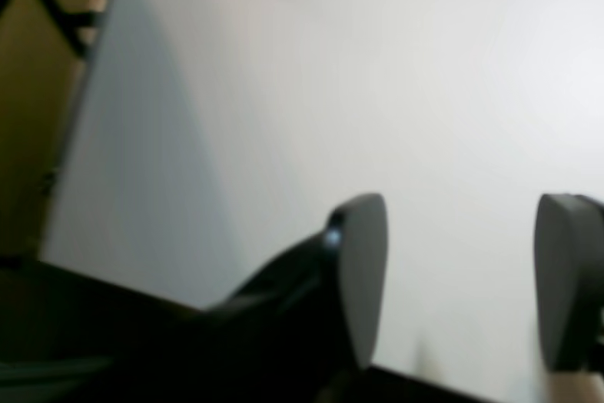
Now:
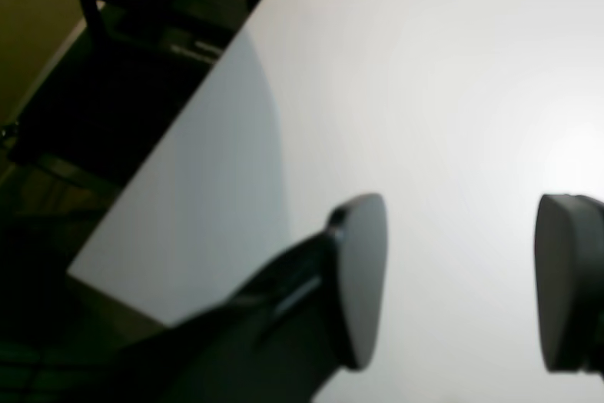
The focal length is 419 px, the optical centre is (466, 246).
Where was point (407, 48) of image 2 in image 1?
out of view
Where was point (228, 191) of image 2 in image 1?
[151, 141]
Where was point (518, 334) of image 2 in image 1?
[457, 196]
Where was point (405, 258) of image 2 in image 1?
[324, 151]
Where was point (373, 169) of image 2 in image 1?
[276, 67]
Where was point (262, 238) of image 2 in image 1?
[189, 177]
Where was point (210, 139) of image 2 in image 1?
[127, 95]
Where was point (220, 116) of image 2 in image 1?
[131, 69]
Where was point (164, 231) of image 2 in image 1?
[107, 200]
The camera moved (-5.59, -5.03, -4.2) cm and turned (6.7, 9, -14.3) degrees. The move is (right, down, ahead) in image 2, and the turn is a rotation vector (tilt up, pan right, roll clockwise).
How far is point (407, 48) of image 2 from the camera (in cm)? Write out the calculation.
In image 1: out of view, so can't triangulate
Depth by eye ~ 29.2 cm
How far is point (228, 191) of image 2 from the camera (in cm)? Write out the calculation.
In image 1: (151, 141)
Lens distortion: small
Without the rotation = (151, 141) rotated by (-6.7, -9, 14.3) degrees = (84, 91)
Parallax in x = 84 - 228 = -144 px
Pixels from centre = 84 - 466 = -382 px
Depth = (focal length * move right - pixels from centre * move ahead) / parallax = (419 * (-5.59) - (-382) * (-4.2)) / (-144) = (-2342.21 - 1604.4) / (-144) = -3946.61 / (-144) = 27.4 cm
